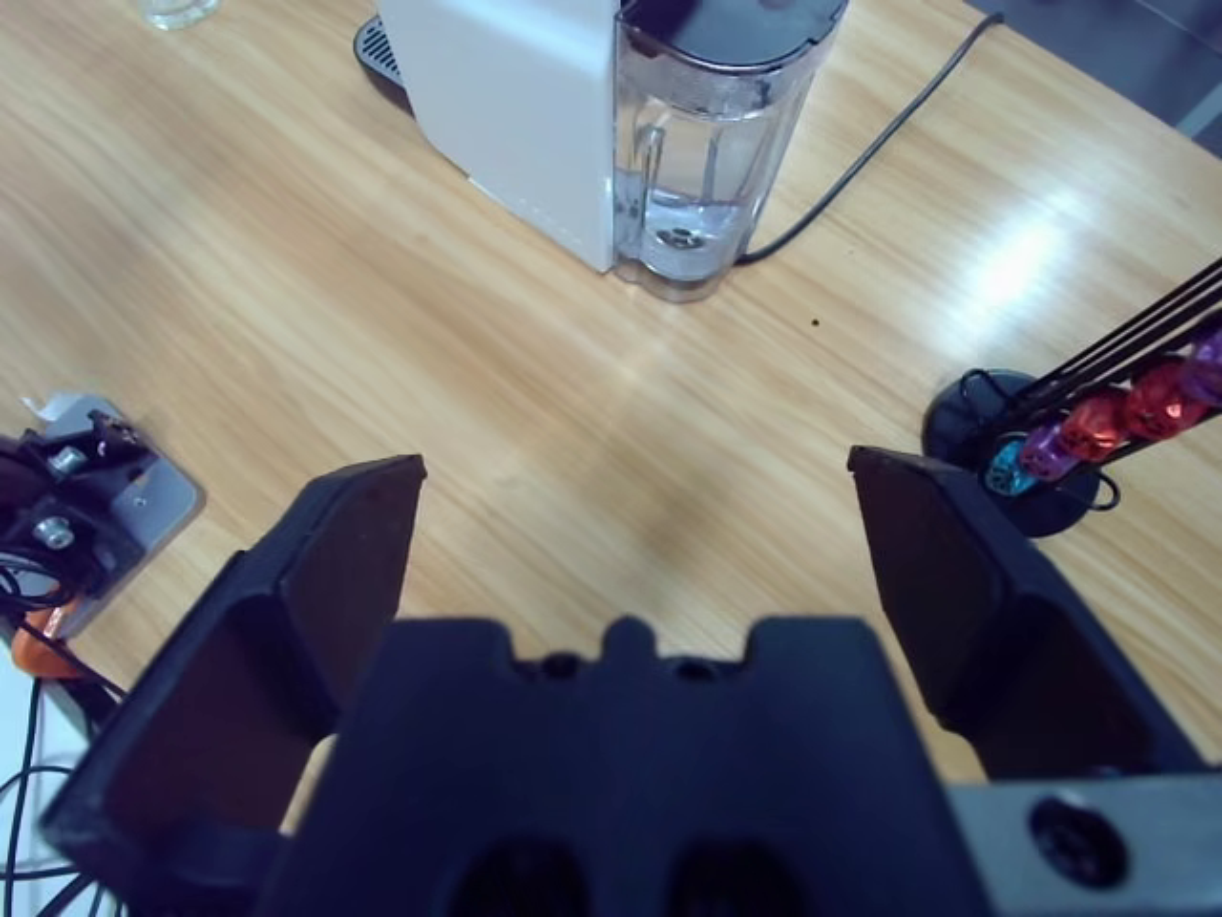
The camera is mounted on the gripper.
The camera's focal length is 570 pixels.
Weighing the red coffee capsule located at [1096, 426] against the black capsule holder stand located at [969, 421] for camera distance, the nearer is the red coffee capsule.
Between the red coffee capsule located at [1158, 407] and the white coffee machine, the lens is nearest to the red coffee capsule.
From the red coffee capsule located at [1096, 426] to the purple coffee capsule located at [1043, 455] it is 3.2 cm.
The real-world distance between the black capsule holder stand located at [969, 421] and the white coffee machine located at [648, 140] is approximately 25.3 cm.
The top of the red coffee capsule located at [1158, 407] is 14.1 cm above the table.
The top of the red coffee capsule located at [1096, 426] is 11.0 cm above the table.
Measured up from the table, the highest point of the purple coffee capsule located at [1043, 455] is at 7.6 cm.
